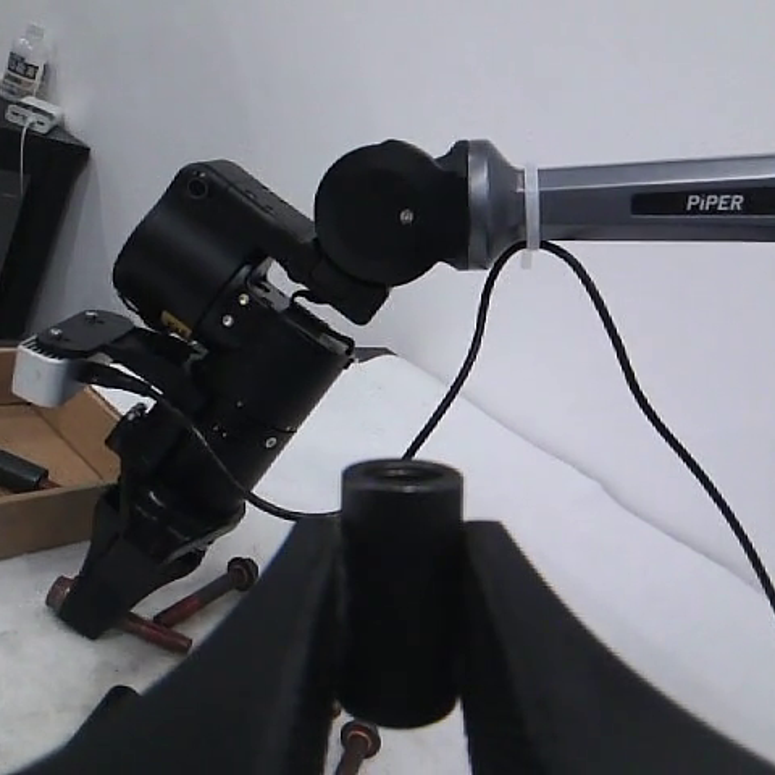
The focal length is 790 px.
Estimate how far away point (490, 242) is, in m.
0.36
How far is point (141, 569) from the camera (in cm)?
36.4
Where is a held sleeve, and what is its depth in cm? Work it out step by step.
Position in the image: (401, 590)
Edges: (403, 460), (403, 728)
Span in the image = 728 − 460 = 268 px
True span ≈ 3.4 cm
Distance = focal length × true span / span in the image = 790 × 3.4 / 268 = 10.0 cm
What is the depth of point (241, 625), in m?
0.08
